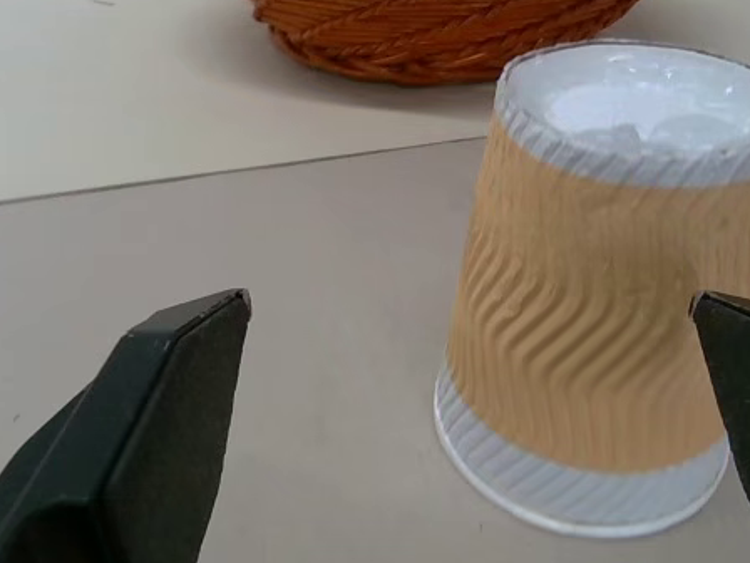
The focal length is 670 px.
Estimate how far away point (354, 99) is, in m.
0.317
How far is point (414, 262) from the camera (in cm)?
21.4
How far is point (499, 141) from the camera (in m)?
0.121
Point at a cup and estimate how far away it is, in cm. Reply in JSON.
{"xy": [633, 186], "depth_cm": 10.3}
